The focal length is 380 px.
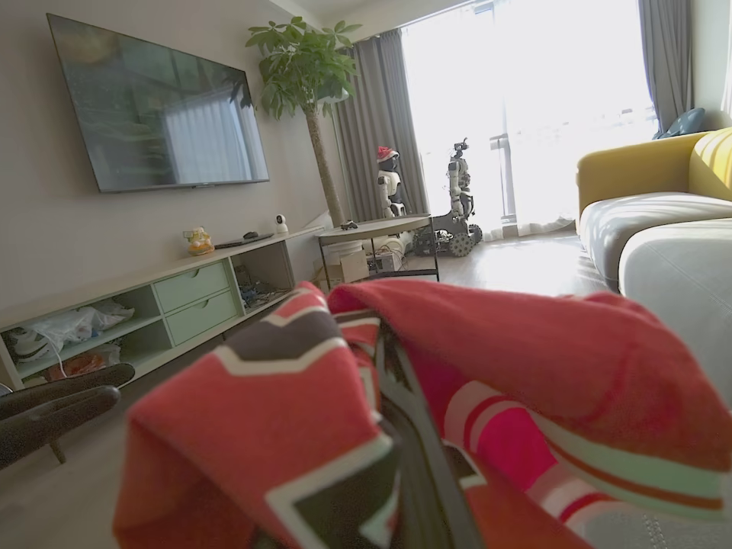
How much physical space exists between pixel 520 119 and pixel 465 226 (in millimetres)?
1188

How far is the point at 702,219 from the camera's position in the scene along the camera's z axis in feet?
4.680

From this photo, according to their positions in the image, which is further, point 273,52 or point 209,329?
point 273,52

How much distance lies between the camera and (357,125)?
3.871 m

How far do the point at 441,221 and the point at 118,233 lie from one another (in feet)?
8.146

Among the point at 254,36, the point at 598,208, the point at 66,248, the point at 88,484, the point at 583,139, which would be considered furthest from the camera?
the point at 583,139

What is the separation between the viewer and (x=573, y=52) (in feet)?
10.662

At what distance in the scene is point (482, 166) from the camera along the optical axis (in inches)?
147.27

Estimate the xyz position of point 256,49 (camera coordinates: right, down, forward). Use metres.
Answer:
(-0.867, -1.779, 2.981)

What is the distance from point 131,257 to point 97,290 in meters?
0.405

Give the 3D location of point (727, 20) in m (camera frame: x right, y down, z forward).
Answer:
(2.313, -1.632, 2.315)

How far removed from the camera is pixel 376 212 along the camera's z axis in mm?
3924

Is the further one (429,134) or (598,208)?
(429,134)

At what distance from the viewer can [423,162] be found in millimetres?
3872

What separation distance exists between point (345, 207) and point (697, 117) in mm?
2835

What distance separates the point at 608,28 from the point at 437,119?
1568mm

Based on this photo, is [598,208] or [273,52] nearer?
[598,208]

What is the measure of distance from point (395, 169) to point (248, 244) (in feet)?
6.530

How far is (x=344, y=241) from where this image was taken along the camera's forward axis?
7.743 feet

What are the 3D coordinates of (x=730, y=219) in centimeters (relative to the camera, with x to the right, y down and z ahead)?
(130.3, -19.8, 132.2)

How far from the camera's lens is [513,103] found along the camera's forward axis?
3.520 metres

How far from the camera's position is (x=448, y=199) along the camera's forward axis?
3659 mm

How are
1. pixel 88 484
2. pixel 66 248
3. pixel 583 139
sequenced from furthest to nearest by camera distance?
pixel 583 139 > pixel 66 248 > pixel 88 484
